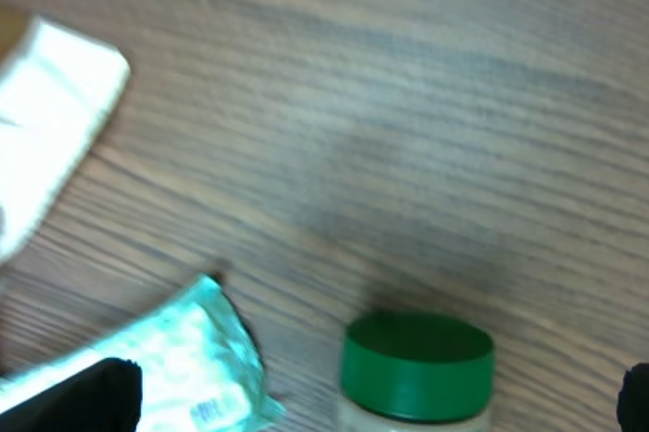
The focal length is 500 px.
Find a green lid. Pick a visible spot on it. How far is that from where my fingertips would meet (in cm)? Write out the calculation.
Where the fingertips would meet: at (381, 387), depth ≈ 9.5 cm
Green lid: at (415, 375), depth ≈ 19.0 cm
Ahead = object depth - fingertip depth = 19.0 - 9.5 = 9.5 cm
Right of the fingertips ≈ 1.3 cm
Down from the fingertips ≈ 3.1 cm
Total distance = √(ahead² + right² + down²) = √(9.5² + 1.3² + 3.1²) = 10.1 cm
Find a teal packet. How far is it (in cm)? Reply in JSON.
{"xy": [209, 406], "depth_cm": 23.6}
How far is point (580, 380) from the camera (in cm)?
25.9
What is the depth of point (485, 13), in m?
0.243
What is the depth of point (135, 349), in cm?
22.8
